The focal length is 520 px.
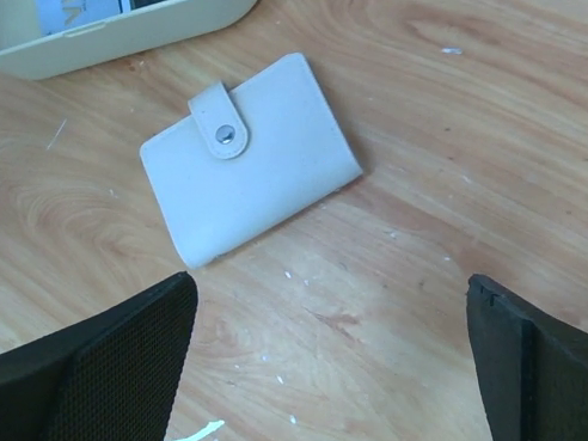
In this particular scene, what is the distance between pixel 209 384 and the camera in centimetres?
28.4

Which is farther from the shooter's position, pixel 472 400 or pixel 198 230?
pixel 198 230

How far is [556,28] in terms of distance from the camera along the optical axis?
0.24 meters

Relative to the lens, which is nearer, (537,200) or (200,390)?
(537,200)

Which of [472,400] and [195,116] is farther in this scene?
[195,116]

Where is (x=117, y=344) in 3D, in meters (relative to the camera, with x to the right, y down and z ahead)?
(-0.034, 0.024, 0.104)

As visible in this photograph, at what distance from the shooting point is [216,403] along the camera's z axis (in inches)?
11.09

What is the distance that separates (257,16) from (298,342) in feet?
0.59

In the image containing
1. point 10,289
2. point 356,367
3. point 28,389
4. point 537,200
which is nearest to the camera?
point 28,389

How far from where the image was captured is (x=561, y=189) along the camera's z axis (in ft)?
0.76

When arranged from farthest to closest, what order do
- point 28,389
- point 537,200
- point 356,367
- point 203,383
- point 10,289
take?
point 10,289 > point 203,383 > point 356,367 > point 537,200 > point 28,389

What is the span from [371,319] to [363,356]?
1.9 cm

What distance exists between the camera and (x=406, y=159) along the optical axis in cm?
25.8

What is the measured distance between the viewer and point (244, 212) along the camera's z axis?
0.27m

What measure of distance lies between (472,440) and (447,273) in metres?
0.08

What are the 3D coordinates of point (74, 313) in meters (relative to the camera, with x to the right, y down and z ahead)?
(-0.126, 0.054, 0.315)

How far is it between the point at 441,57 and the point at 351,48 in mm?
48

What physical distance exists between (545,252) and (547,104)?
2.83 inches

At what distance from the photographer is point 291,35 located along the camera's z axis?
28.3cm

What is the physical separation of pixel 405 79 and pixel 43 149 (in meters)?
0.22

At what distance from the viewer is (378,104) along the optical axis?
0.27 m

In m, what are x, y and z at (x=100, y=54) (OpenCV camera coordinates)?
(-0.107, -0.093, 0.300)

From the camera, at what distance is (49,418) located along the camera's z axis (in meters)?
0.08
